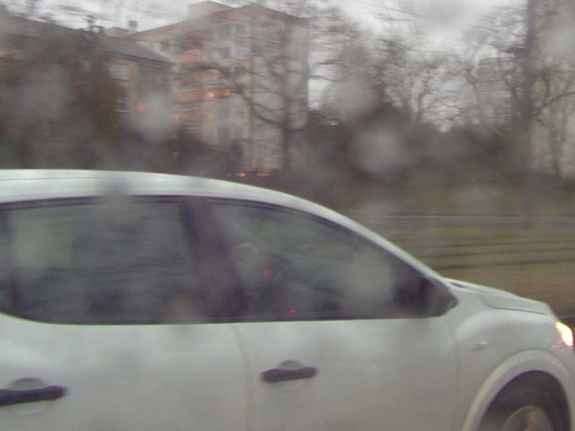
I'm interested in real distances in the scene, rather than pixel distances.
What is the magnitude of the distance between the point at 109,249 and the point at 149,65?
210ft

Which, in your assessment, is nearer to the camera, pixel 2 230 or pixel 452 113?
pixel 2 230

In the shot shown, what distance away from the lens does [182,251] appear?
2.22 meters

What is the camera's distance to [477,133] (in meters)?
41.3

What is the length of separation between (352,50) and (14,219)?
17.7ft

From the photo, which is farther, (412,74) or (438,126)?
(438,126)

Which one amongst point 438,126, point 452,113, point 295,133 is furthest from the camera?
point 452,113

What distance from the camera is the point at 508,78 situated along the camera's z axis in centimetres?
5150

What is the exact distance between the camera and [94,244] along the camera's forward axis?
2094 mm

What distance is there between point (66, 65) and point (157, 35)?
702 inches

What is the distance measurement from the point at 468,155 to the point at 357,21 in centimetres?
3452

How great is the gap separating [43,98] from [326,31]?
31045 mm

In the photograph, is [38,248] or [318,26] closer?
[38,248]

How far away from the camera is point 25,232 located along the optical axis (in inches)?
78.6

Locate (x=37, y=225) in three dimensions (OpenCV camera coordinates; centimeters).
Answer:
(-80, 3, 201)

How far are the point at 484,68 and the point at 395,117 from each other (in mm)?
14742

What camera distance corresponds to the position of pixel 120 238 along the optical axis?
2.11 metres

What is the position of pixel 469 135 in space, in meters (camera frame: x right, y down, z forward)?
(11.38, -4.88, 41.73)

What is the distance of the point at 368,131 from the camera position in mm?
37639

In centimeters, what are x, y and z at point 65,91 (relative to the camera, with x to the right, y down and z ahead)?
(-1128, -605, 3195)

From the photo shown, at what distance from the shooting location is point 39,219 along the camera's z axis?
2033 millimetres

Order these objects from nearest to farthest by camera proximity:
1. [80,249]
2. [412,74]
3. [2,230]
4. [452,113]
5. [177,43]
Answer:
[2,230]
[80,249]
[177,43]
[412,74]
[452,113]

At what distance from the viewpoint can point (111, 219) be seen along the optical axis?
2.12 meters
